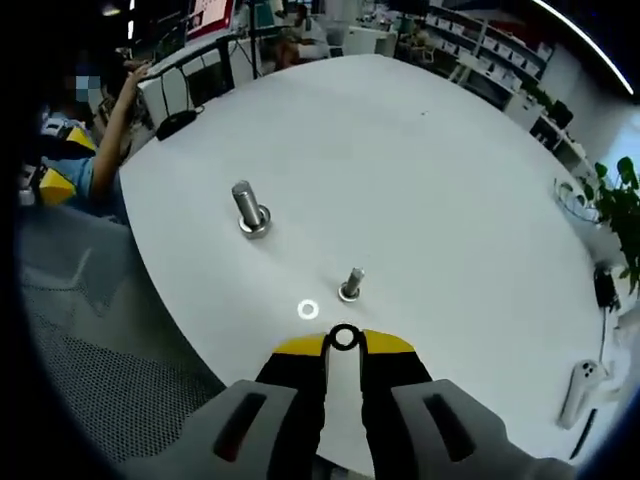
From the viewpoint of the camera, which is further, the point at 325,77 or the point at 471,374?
the point at 325,77

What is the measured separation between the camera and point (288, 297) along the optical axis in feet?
0.645

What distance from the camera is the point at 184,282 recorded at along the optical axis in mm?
191

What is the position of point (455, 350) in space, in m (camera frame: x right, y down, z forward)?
(0.127, 0.119, 0.176)

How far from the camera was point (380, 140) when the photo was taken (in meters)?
0.329

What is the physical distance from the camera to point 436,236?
24.3 cm

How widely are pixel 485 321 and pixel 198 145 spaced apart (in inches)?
20.84

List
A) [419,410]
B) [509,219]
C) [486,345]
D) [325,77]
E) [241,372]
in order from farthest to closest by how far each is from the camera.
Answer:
1. [325,77]
2. [509,219]
3. [486,345]
4. [241,372]
5. [419,410]

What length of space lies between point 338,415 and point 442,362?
11.6 cm

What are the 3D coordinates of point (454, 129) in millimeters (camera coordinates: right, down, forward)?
(280, -260, 397)

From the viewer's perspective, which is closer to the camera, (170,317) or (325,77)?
(170,317)

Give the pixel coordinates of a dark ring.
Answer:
(344, 338)

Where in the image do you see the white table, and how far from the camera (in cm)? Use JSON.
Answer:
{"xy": [420, 180], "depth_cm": 28.8}

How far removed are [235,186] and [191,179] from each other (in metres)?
0.168

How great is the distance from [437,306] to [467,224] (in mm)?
133

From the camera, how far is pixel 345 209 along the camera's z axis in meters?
0.251

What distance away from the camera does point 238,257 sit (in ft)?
0.695

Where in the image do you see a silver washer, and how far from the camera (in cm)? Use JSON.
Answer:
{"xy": [308, 310], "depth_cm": 19.2}

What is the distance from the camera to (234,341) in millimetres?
169

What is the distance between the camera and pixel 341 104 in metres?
0.390
